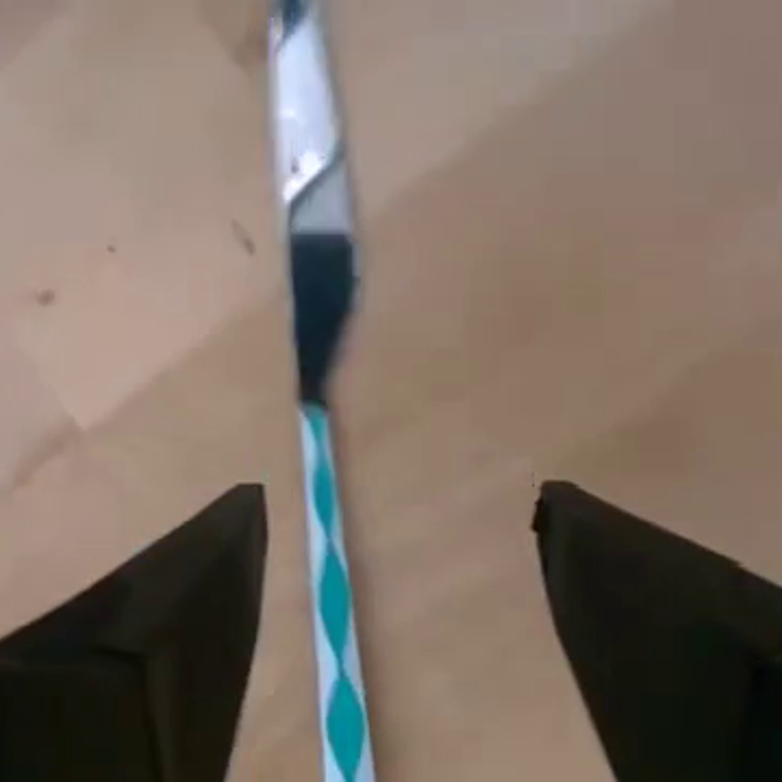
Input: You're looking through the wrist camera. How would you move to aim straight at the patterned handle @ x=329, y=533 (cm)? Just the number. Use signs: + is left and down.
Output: 1, 5
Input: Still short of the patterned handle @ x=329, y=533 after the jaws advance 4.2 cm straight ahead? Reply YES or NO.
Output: YES
